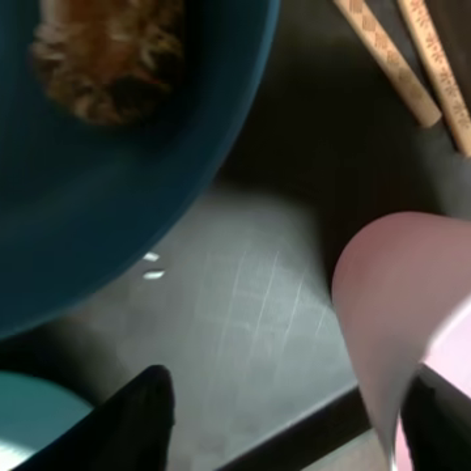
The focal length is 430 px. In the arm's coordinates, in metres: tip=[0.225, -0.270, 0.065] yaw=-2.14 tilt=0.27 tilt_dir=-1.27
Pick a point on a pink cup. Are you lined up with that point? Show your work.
Pink cup: at (445, 289)
Spot straight below the gripper: (251, 280)
Error right in the picture ~ 0.034 m
Error up in the picture ~ 0.023 m, ignoring height (the point only appears below the landing spot because of the viewpoint)
Picture right, in the arm's axes = (cos(yaw), sin(yaw)) = (cos(-2.14), sin(-2.14)) = (-0.539, -0.842)
Picture up, in the arm's axes = (-sin(yaw), cos(yaw)) = (0.842, -0.539)
Move = error right * picture right + error up * picture up = 0.034 * (-0.539, -0.842) + 0.023 * (0.842, -0.539) = (0.001, -0.041) m
New position = tip + move = (0.225, -0.270) + (0.001, -0.041) = (0.226, -0.311) m
Distance to move = sqrt(0.001**2 + (-0.041)**2) = 0.041 m
Lined up (within 0.02 m)? 0.041 >= 0.02, so no
